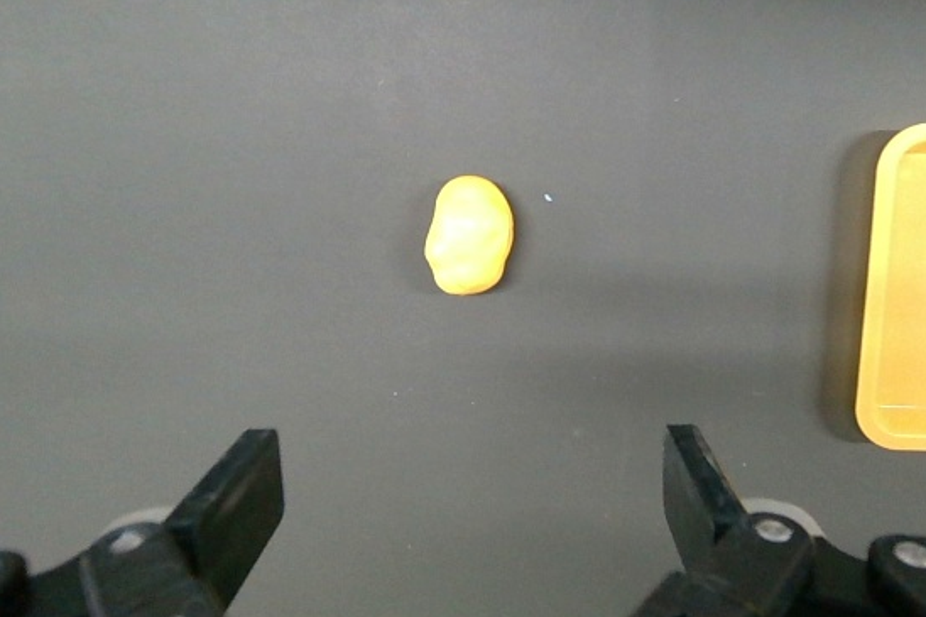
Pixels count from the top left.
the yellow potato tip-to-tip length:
92 millimetres
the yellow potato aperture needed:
62 millimetres
